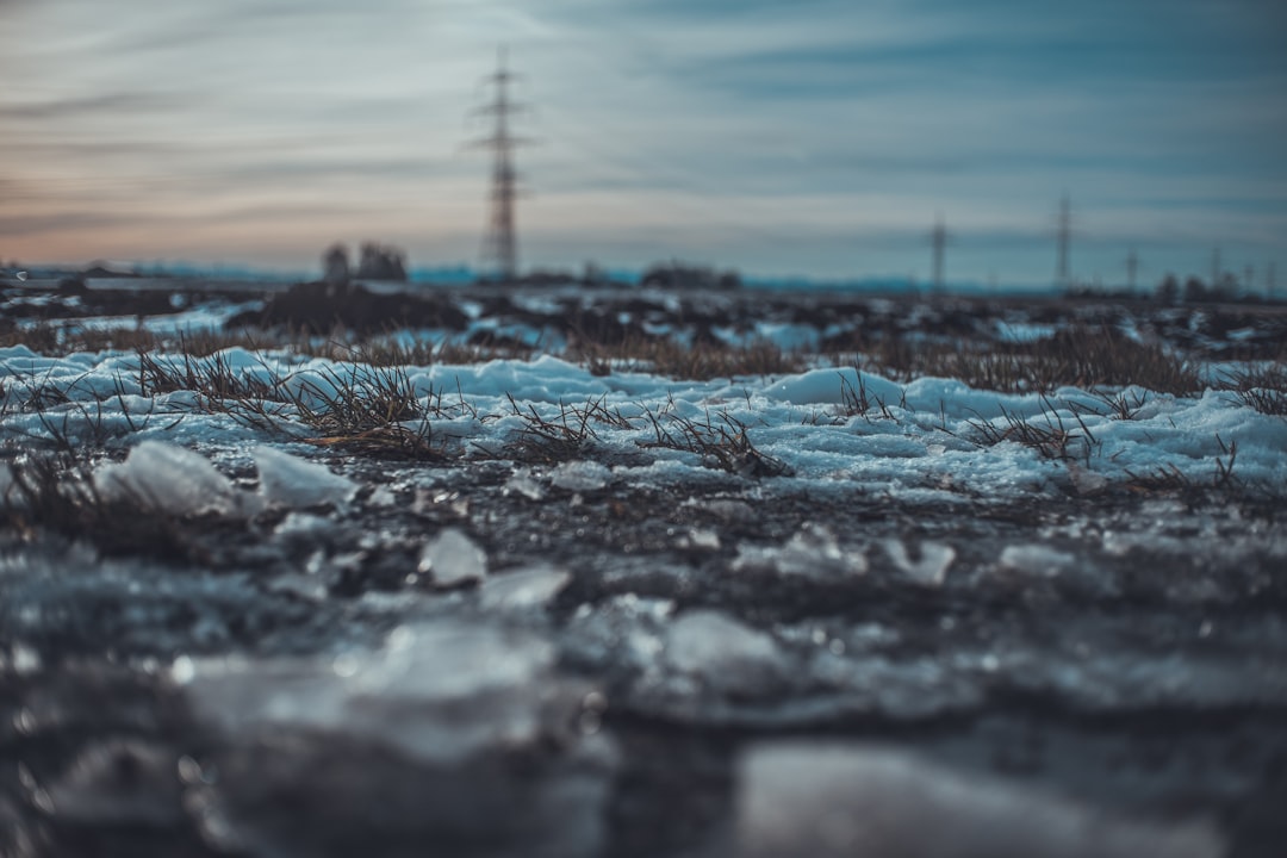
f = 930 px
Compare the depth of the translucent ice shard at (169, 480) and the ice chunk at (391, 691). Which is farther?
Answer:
The translucent ice shard is further.
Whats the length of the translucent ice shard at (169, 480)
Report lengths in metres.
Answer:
close to 0.096 m
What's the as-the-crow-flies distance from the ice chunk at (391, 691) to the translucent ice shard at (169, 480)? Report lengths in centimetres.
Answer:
I'd say 29.4 cm.
